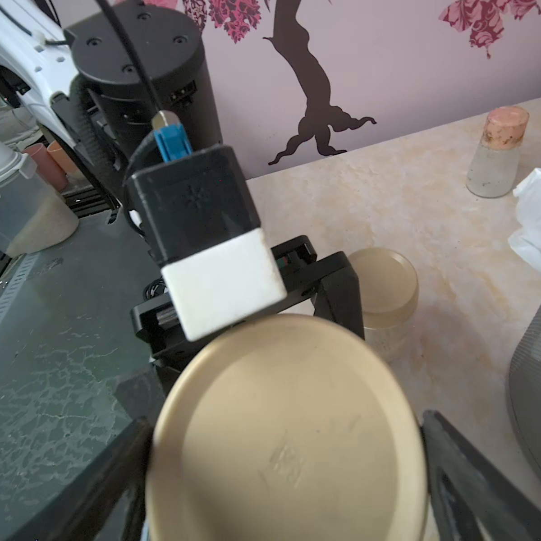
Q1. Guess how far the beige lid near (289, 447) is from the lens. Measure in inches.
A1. 3.5 inches

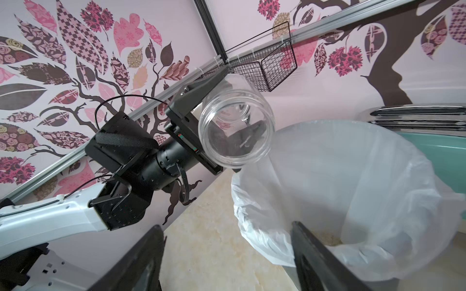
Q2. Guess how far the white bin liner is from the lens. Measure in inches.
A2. 12.9 inches

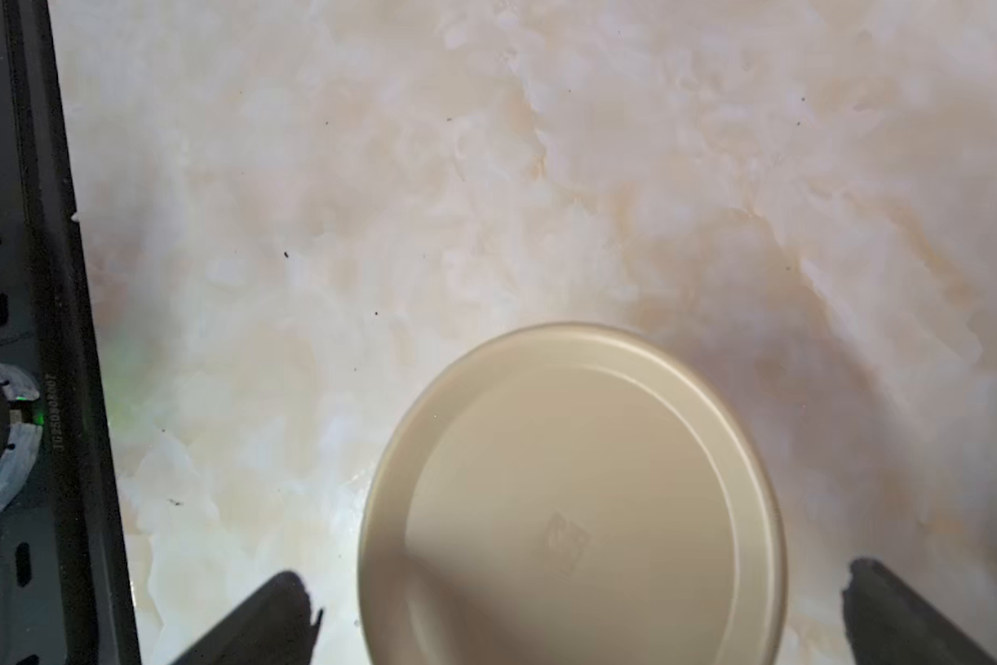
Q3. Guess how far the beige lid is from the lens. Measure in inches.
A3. 3.9 inches

